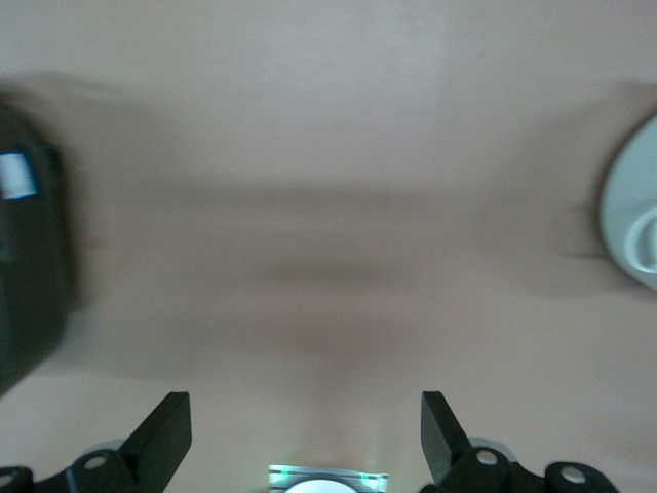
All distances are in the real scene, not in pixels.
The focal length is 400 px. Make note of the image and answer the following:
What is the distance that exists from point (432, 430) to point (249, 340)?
475mm

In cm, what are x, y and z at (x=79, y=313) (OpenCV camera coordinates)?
(-36.5, 9.1, 57.1)

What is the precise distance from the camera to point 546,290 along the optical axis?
539mm

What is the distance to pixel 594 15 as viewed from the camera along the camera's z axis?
1.411 feet

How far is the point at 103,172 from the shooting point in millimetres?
502

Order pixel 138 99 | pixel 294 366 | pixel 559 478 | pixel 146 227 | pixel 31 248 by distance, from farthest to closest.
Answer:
pixel 294 366 > pixel 146 227 > pixel 138 99 > pixel 31 248 > pixel 559 478

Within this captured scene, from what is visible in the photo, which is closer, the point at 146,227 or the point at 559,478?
the point at 559,478

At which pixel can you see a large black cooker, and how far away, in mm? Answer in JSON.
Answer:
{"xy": [26, 278], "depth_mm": 432}

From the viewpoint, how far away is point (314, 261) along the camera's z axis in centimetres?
53.4

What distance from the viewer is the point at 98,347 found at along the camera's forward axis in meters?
0.589

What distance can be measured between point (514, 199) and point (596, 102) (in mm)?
140

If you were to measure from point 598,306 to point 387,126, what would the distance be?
0.384 metres

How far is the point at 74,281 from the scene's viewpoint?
0.554 metres

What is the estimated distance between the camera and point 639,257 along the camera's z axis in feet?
1.332

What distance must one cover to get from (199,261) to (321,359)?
0.225 meters

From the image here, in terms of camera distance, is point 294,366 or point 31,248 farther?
point 294,366

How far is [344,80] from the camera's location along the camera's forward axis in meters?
0.459

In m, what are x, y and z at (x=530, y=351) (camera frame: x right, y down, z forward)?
(0.287, 0.146, 0.571)
